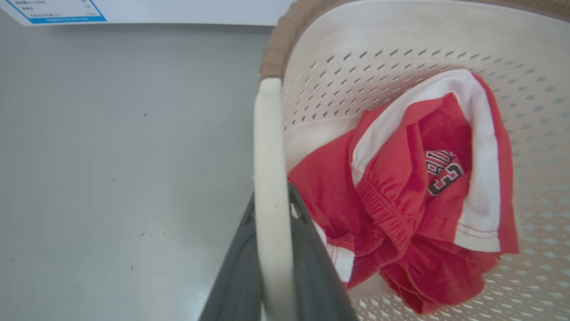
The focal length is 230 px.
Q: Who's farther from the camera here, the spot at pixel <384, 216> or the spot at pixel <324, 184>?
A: the spot at pixel <324, 184>
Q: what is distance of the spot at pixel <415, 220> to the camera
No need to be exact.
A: 178 mm
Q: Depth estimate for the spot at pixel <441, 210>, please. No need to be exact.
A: 190 mm
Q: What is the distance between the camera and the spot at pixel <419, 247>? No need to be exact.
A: 200 mm
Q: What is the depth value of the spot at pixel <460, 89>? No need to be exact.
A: 199 mm
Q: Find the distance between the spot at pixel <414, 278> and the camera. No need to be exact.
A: 195 mm
